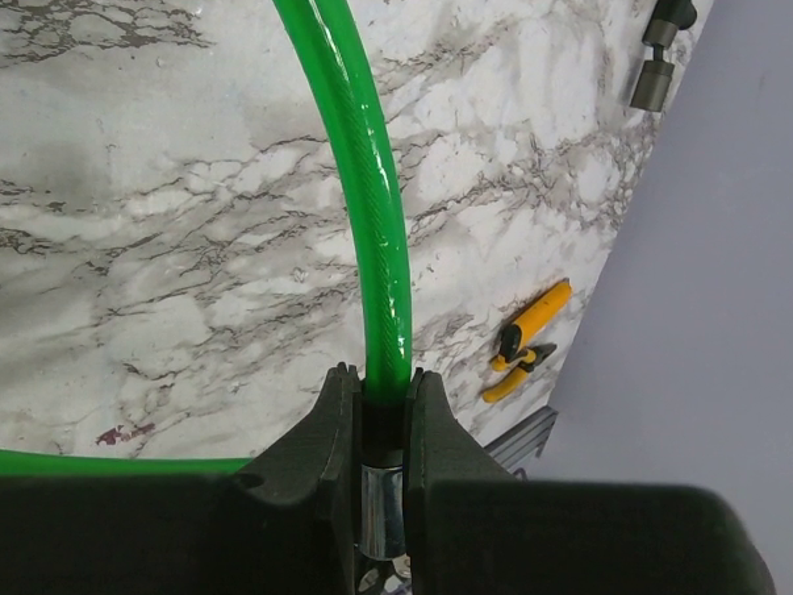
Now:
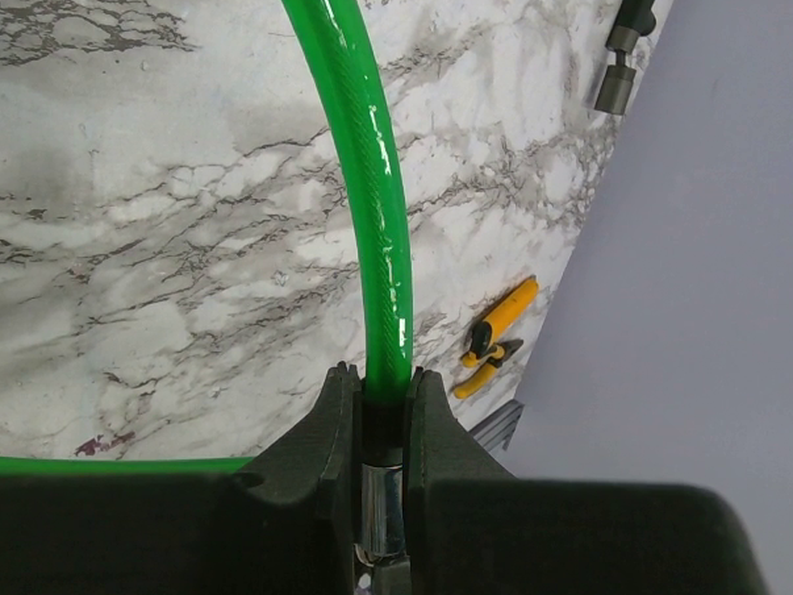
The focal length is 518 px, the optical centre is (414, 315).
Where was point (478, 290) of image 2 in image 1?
[507, 292]
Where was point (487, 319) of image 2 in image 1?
[516, 321]
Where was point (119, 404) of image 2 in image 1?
[138, 396]
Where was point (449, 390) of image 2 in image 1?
[476, 393]
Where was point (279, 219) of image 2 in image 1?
[297, 215]
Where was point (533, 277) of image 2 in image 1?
[566, 279]
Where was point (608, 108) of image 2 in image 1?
[645, 105]
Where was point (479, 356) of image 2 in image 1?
[508, 359]
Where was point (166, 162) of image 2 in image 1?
[182, 157]
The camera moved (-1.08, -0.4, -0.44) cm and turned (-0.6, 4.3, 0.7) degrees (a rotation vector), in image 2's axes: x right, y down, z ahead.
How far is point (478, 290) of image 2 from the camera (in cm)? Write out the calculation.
Same point in image 1: (507, 292)
Lens distortion: small
Without the rotation = (507, 292) rotated by (0.6, -4.3, -0.7) degrees = (467, 286)
Shift in x = 467 - 478 = -11 px
Pixels from centre = 467 - 414 = 53 px
Depth = (focal length × move right - pixels from centre × move ahead) / shift = (518 × (-1.08) - 53 × (-0.44)) / (-11) = (-559.44 - (-23.32)) / (-11) = -536.12 / (-11) = 48.7 cm
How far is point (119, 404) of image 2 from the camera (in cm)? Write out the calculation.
Same point in image 1: (138, 396)
Lens distortion: small
Without the rotation = (138, 396) rotated by (0.6, -4.3, -0.7) degrees = (87, 398)
Shift in x = 87 - 119 = -32 px
Pixels from centre = 87 - 414 = -327 px
Depth = (focal length × move right - pixels from centre × move ahead) / shift = (518 × (-1.08) - (-327) × (-0.44)) / (-32) = (-559.44 - 143.88) / (-32) = -703.32 / (-32) = 22.0 cm
